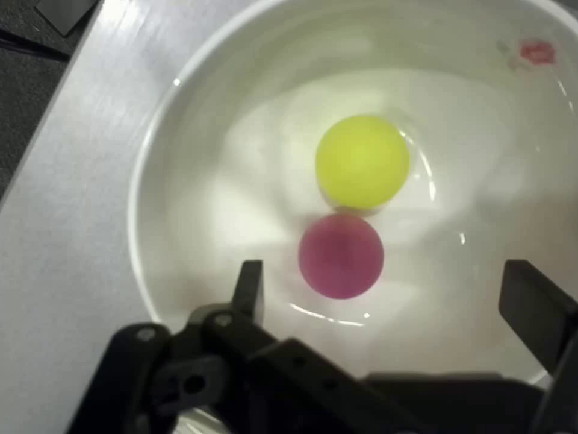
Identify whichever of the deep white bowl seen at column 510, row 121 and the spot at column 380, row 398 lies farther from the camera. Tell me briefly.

the deep white bowl seen at column 510, row 121

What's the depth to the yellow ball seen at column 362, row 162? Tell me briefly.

Approximately 17.3 cm.

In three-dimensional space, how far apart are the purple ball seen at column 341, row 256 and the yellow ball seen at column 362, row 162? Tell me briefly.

roughly 4.7 cm

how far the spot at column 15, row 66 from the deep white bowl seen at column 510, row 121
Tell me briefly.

About 107.5 cm apart.

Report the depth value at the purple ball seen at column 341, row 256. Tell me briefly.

19.8 cm or so.

